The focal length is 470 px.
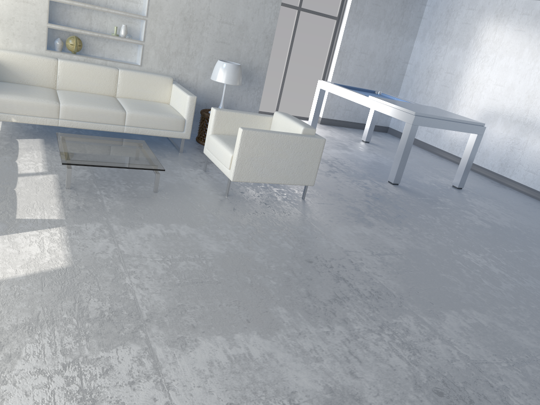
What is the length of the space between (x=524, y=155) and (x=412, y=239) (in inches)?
145

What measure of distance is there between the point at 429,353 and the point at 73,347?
1.71 metres

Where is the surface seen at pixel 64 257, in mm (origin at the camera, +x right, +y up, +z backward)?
(-1100, -296, -2535)

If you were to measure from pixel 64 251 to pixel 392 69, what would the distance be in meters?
7.31

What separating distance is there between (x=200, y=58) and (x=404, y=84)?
4722mm

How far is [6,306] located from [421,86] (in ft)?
25.4

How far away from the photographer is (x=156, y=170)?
11.9ft

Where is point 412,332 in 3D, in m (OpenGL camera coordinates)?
(0.78, -0.71, -2.59)

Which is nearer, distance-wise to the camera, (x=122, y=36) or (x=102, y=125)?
(x=102, y=125)

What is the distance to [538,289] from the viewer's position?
11.6ft

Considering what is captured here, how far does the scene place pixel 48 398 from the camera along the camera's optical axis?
65.6 inches

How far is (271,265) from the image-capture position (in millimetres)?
2966

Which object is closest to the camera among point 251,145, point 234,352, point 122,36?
point 234,352

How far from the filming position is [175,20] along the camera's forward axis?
508 cm

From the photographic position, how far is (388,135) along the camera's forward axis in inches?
345

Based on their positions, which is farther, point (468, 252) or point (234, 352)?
point (468, 252)

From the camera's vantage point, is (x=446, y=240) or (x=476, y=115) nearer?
(x=446, y=240)

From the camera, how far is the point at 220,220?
345cm

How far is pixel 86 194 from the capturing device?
132 inches

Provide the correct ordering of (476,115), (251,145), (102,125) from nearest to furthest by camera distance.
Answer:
(251,145), (102,125), (476,115)

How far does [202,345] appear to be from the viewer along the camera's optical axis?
6.94ft

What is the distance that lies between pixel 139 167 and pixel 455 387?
8.37ft

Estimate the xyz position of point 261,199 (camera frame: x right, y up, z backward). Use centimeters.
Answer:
(-7, 3, -406)
